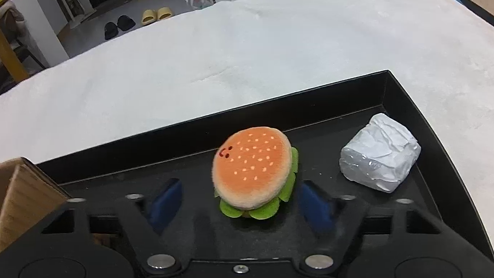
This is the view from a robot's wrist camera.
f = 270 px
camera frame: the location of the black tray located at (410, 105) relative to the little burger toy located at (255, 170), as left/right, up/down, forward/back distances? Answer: Right 10.3 centimeters / up 3.8 centimeters / forward 0.1 centimeters.
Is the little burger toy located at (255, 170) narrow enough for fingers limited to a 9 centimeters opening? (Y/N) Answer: Y.
